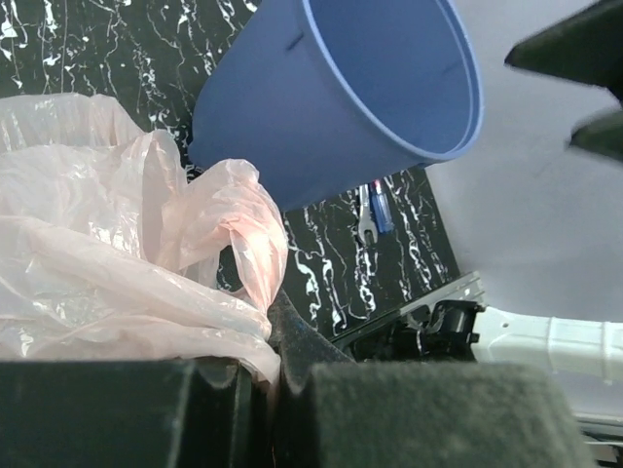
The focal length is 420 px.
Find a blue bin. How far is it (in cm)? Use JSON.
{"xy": [339, 99], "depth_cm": 32.4}
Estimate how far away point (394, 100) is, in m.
0.507
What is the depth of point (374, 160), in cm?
36.7
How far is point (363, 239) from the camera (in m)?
0.690
